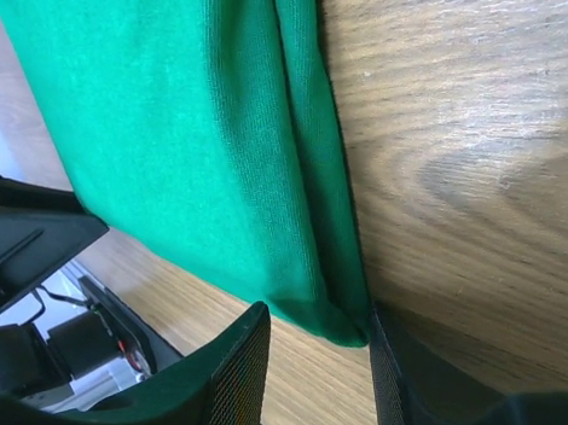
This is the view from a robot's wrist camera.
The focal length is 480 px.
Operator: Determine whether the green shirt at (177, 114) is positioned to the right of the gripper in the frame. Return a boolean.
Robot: false
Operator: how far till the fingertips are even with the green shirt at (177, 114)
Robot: Approx. 1.9 inches.
